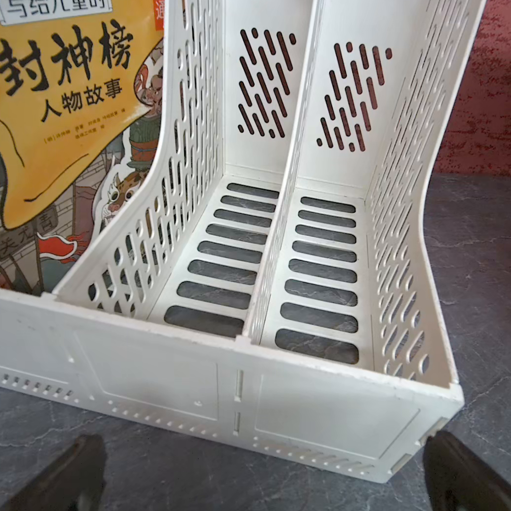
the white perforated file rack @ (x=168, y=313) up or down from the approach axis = down
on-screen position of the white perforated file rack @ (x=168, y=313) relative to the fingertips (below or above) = above
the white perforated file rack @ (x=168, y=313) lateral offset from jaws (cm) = left 6.9
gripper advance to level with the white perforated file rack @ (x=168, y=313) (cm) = 13.5
